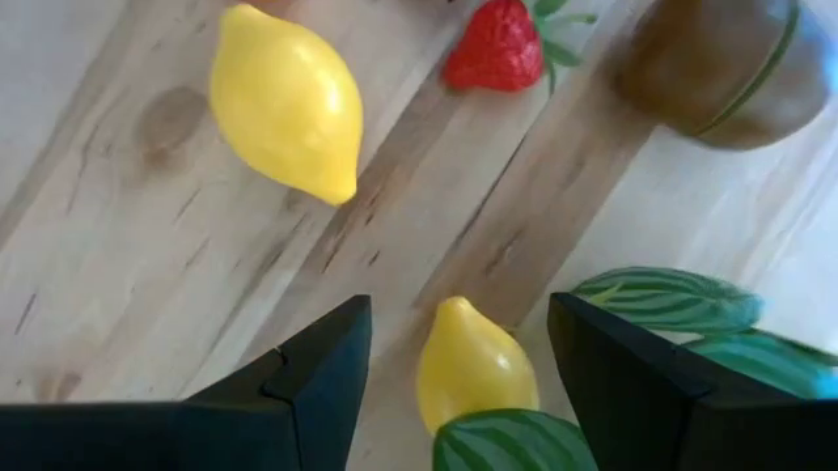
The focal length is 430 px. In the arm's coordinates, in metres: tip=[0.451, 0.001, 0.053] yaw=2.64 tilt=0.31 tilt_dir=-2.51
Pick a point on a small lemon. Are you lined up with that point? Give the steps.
Small lemon: pixel (474, 373)
Where the gripper would land: (434, 270)
Error right in the image ≈ 0.009 m
Error up in the image ≈ -0.028 m
Image right, in the arm's axes = (cos(yaw), sin(yaw)) = (cos(2.64), sin(2.64)) = (-0.877, 0.481)
Image up, in the arm's axes = (-sin(yaw), cos(yaw)) = (-0.481, -0.877)
Move = error right × image right + error up × image up = 0.009 × (-0.877, 0.481) + (-0.028) × (-0.481, -0.877) = (0.006, 0.029) m
Target = tip + move = (0.451, 0.001) + (0.006, 0.029) = (0.457, 0.030) m
Distance to move = √(0.006² + 0.029²) = 0.030 m
Lined up (within 0.02 m)? 0.030 ≥ 0.02, so no
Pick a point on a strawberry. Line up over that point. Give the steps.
Strawberry: pixel (504, 52)
Where the gripper would land: (434, 270)
Error right in the image ≈ 0.017 m
Error up in the image ≈ 0.075 m
Image right, in the arm's axes = (cos(yaw), sin(yaw)) = (cos(2.64), sin(2.64)) = (-0.877, 0.481)
Image up, in the arm's axes = (-sin(yaw), cos(yaw)) = (-0.481, -0.877)
Move = error right × image right + error up × image up = 0.017 × (-0.877, 0.481) + 0.075 × (-0.481, -0.877) = (-0.051, -0.058) m
Target = tip + move = (0.451, 0.001) + (-0.051, -0.058) = (0.400, -0.057) m
Distance to move = √((-0.051)² + (-0.058)²) = 0.077 m
Lined up to begin with (within 0.02 m)? 0.077 ≥ 0.02, so no
